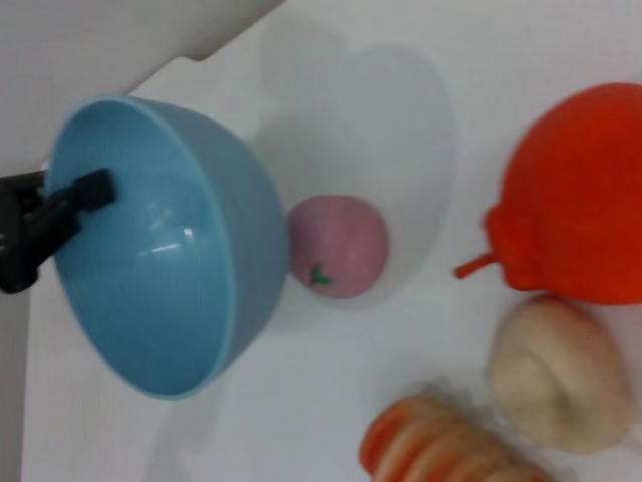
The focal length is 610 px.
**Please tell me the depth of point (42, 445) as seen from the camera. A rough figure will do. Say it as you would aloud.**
seventy-three centimetres

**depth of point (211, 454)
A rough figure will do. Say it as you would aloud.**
forty-seven centimetres

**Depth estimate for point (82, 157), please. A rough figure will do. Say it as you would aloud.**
thirty-four centimetres

